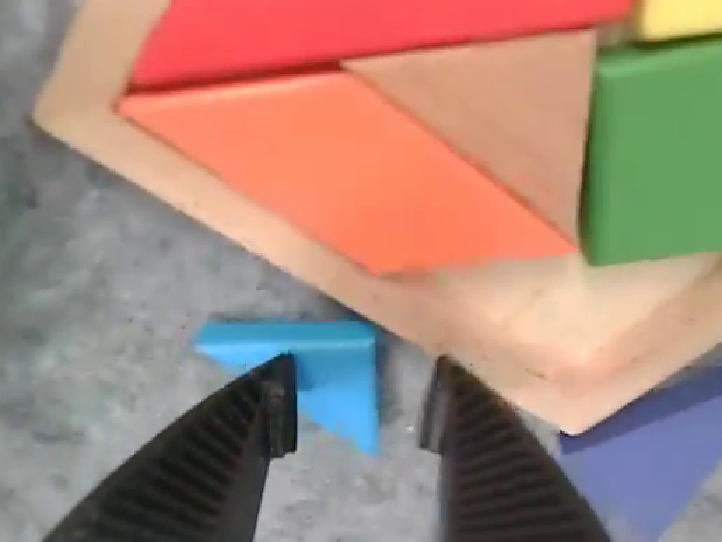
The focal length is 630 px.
Assess if the point at column 533, row 123 is at a larger distance from the camera than the point at column 193, row 345.
a. Yes
b. No
b
Guess how far the blue triangle at column 335, row 359 is from the lens.
a. 8.8 cm
b. 12.4 cm
b
From the camera's point of view, is the point at column 286, row 37 more than 11 cm away?
a. No
b. Yes
a
Check whether the point at column 107, row 147 lies at a greater depth than the point at column 45, row 496.
a. No
b. Yes
a
